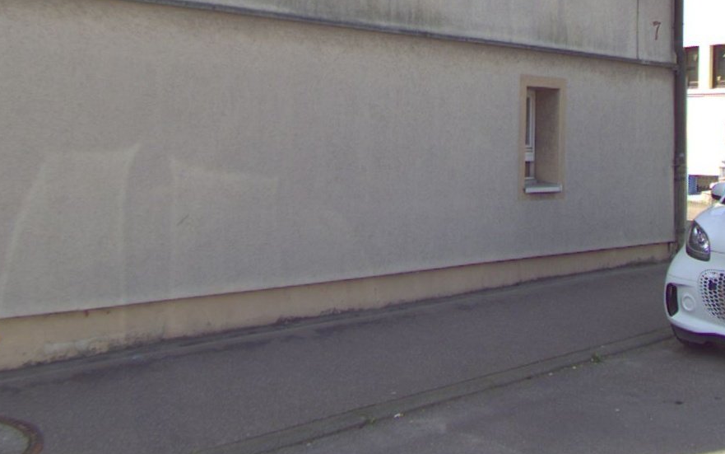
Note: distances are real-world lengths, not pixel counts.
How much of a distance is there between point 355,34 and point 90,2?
2.08 meters

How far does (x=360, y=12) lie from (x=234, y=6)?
118cm

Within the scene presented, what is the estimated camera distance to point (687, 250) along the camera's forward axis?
5.95 meters

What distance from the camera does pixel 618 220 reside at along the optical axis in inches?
335

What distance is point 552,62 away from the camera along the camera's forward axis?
7638mm

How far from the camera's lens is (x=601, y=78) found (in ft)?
26.7

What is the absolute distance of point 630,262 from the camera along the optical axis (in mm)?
8779

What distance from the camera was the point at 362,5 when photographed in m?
6.23

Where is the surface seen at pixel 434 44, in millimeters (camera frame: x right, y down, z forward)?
(602, -1449, 6667)

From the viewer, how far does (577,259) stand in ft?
26.9

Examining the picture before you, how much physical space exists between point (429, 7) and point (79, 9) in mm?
2989

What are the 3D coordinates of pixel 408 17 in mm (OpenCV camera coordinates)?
(378, -1639, 6537)

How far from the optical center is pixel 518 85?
7.36 metres

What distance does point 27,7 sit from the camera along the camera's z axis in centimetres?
461

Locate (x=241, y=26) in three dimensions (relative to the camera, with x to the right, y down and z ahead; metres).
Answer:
(-0.83, -1.32, 5.50)
